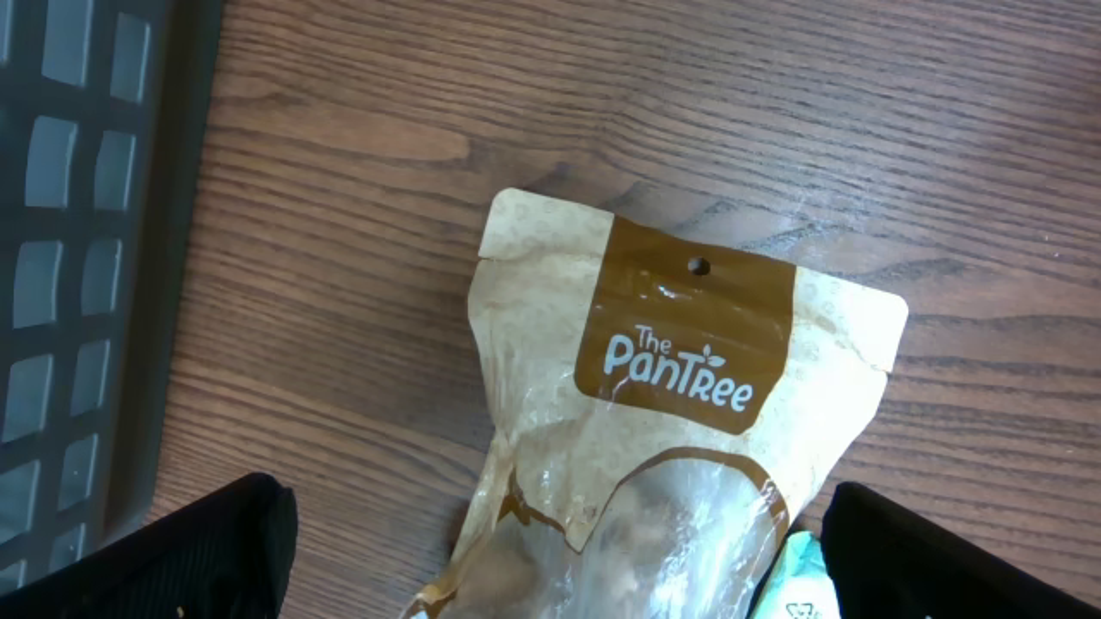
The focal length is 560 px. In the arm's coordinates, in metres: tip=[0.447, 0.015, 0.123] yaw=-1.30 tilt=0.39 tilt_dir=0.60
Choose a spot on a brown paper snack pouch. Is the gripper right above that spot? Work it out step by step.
Brown paper snack pouch: pixel (690, 358)
Going straight down, the gripper lands at: (586, 390)
Offset right in the picture ~ 0.034 m
Offset up in the picture ~ 0.010 m
Picture right, in the arm's axes = (cos(yaw), sin(yaw)) = (cos(-1.30), sin(-1.30)) = (0.267, -0.964)
Picture up, in the arm's axes = (-sin(yaw), cos(yaw)) = (0.964, 0.267)
Move = offset right * picture right + offset up * picture up = 0.034 * (0.267, -0.964) + 0.010 * (0.964, 0.267) = (0.019, -0.030) m
New position = tip + move = (0.447, 0.015) + (0.019, -0.030) = (0.466, -0.015) m
Distance to move = sqrt(0.019**2 + (-0.030)**2) = 0.036 m
Lined up (within 0.02 m)? 0.036 >= 0.02, so no
